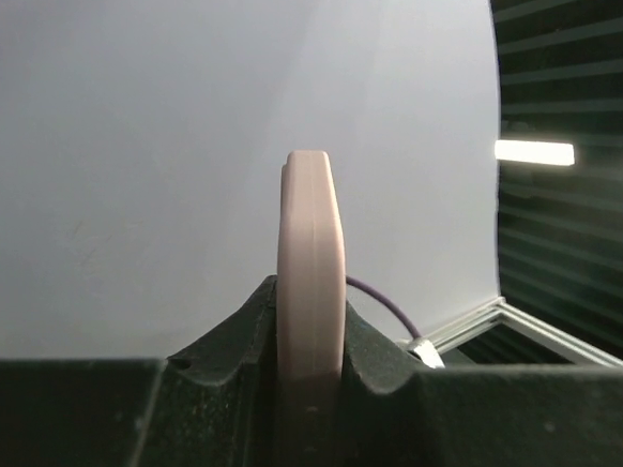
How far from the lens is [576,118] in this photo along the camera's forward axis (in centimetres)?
241.8

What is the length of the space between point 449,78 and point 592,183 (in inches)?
85.82

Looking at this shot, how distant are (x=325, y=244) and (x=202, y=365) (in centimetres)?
3.3

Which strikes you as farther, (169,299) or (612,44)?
(612,44)

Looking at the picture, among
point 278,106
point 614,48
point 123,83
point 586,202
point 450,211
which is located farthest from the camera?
point 586,202

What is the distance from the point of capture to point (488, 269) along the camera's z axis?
0.945m

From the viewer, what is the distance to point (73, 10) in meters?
0.560

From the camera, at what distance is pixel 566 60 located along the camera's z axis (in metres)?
2.386

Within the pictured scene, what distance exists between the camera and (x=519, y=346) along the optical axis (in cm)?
309.1

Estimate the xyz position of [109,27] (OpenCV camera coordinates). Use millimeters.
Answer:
(-280, -286, 574)

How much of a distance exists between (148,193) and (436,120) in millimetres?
511

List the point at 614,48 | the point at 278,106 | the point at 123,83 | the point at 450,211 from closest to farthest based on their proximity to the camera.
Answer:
the point at 123,83 → the point at 278,106 → the point at 450,211 → the point at 614,48

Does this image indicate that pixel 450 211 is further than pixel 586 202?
No

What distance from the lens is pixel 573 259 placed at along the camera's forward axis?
2.673m

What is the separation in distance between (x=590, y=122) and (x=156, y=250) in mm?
2560

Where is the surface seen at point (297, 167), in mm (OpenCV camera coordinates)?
(-4, -17, 109)

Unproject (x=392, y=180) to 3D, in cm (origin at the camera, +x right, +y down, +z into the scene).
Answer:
(14.8, -9.7, 77.1)

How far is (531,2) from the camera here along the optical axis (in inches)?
97.16

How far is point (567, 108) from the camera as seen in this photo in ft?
8.008

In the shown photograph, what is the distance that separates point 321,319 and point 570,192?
2.960 metres

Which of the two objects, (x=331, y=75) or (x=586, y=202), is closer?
(x=331, y=75)

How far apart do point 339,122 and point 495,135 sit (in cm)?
33.3

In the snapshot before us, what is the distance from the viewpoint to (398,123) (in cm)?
73.7
